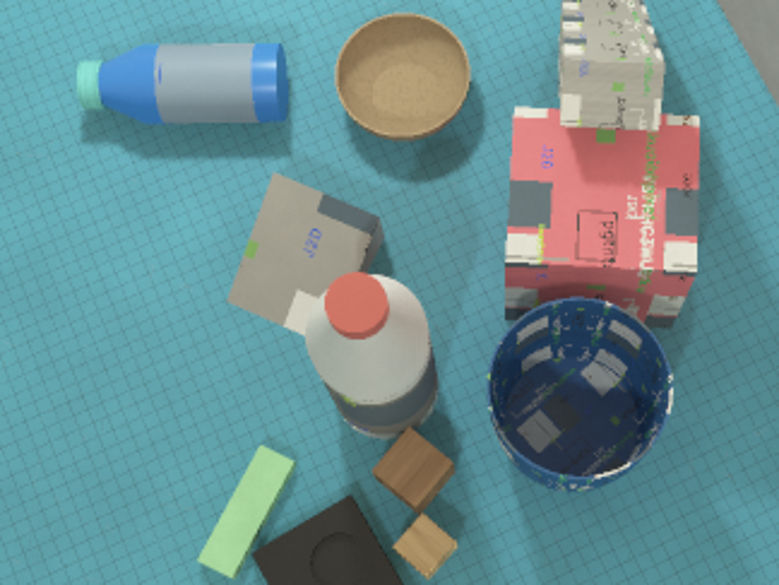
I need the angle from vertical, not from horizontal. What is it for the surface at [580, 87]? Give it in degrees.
50°
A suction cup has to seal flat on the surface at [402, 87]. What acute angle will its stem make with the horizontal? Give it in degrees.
90°
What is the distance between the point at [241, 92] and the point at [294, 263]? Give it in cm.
11 centimetres
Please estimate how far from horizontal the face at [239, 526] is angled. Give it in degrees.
1°
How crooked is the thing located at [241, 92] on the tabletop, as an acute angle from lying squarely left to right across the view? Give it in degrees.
1°
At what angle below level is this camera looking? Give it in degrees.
72°
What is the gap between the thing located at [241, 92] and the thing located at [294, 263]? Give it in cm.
4 centimetres
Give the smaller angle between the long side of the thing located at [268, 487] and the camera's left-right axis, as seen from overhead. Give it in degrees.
62°
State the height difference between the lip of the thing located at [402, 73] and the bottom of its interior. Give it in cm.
3 centimetres
